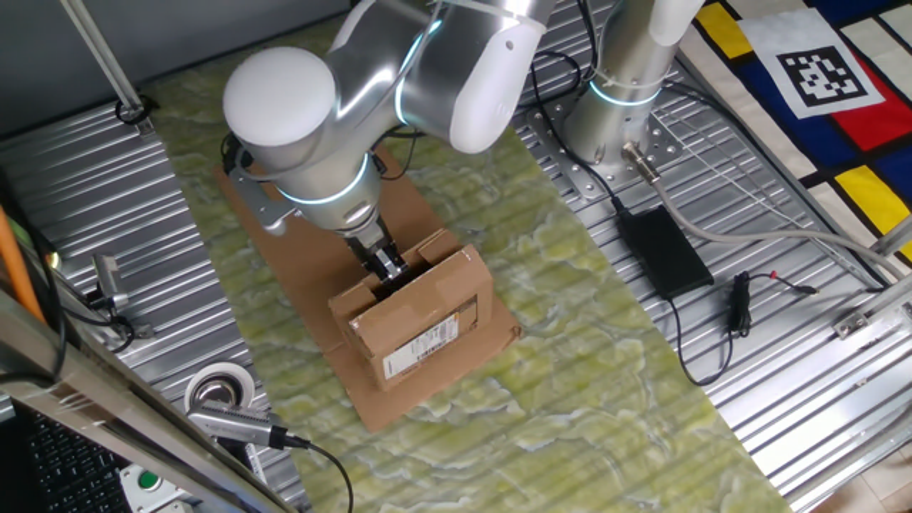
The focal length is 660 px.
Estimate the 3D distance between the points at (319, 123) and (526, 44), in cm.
18.9
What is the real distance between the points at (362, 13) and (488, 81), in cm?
13.3
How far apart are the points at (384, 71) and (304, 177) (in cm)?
12.0
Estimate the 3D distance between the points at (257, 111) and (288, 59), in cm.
4.8
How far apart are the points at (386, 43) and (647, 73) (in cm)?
58.2
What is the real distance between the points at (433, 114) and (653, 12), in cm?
48.4
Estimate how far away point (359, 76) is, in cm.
55.4
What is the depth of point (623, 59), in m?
1.001
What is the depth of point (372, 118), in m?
0.594
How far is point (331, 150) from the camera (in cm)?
58.2
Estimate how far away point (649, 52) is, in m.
0.975
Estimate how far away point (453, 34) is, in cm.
55.9
